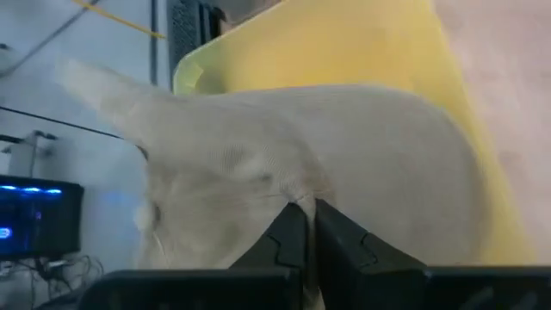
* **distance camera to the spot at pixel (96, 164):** 1.915 metres
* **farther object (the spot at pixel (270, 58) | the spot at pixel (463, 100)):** the spot at pixel (270, 58)
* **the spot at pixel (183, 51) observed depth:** 0.302 metres
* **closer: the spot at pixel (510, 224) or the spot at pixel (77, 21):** the spot at pixel (510, 224)
